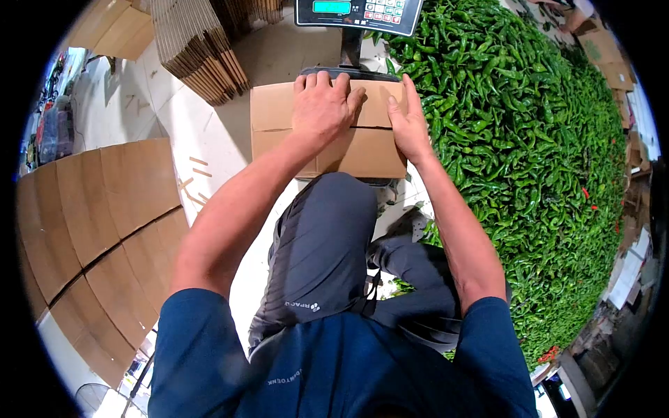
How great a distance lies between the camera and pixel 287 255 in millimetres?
339

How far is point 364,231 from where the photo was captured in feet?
1.127

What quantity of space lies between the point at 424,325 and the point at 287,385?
0.323 m

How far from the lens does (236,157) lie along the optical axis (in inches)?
26.12

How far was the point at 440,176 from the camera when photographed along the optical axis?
0.319 m

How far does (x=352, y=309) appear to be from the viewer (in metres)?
0.394

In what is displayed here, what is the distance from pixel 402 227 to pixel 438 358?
518 millimetres

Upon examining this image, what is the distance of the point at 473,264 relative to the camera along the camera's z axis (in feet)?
0.927

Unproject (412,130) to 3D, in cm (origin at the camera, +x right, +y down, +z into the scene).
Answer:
(11.8, -13.2, 32.0)

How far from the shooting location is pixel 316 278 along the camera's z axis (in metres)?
0.329

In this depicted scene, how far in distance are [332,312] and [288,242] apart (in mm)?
146

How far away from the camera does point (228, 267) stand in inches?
8.06

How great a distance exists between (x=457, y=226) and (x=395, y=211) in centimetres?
43.3

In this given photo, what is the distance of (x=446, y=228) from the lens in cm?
32.4

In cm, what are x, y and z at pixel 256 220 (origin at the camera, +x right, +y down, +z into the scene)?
(-10.2, 1.1, 24.7)

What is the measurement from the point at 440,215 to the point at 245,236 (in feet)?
0.972

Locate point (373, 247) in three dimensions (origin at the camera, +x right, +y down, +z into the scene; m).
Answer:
(0.112, 0.125, 0.713)
